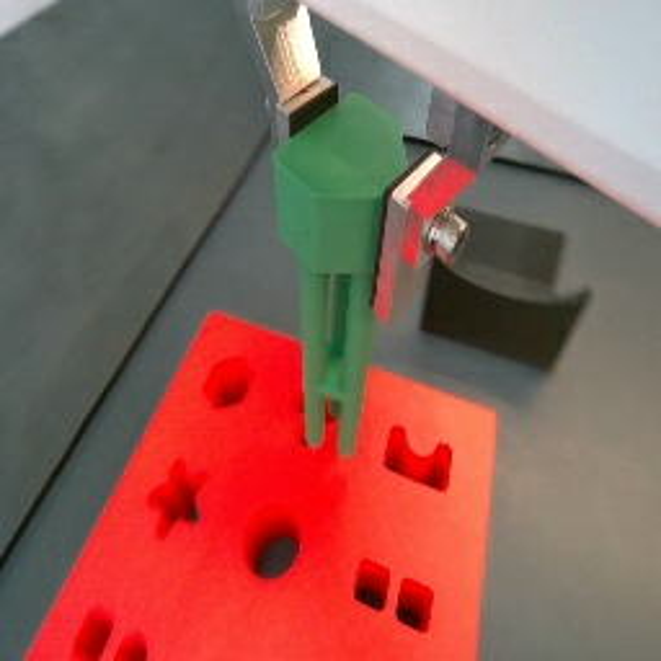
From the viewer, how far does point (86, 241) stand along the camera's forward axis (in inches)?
13.84

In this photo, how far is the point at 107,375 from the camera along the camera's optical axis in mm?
354

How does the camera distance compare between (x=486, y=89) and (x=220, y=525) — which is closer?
(x=486, y=89)

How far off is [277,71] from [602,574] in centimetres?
31.3

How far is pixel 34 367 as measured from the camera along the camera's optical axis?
314mm

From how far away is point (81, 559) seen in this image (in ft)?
0.792

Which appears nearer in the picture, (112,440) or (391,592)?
(391,592)

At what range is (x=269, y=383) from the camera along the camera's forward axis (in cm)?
29.8

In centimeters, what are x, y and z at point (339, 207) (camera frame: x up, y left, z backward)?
(2.7, -0.5, -11.8)

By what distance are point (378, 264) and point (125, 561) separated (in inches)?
8.41

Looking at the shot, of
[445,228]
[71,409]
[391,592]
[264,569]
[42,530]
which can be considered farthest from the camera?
[71,409]

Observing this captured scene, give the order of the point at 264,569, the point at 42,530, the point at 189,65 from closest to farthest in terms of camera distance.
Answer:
the point at 264,569
the point at 42,530
the point at 189,65

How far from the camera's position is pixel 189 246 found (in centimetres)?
43.3

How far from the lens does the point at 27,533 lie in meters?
0.300

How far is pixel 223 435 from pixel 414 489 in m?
0.130

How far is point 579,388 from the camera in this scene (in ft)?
1.126

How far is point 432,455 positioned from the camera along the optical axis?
0.270m

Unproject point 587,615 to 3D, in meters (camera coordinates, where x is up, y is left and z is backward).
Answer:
(-0.138, -0.173, -0.261)

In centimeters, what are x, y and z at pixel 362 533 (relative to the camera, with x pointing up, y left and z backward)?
(-9.0, -2.4, -24.3)

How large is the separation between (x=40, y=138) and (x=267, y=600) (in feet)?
1.055

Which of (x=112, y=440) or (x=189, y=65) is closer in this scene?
(x=112, y=440)

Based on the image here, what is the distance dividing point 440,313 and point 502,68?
0.999 ft

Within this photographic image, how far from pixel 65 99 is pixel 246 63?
239 mm
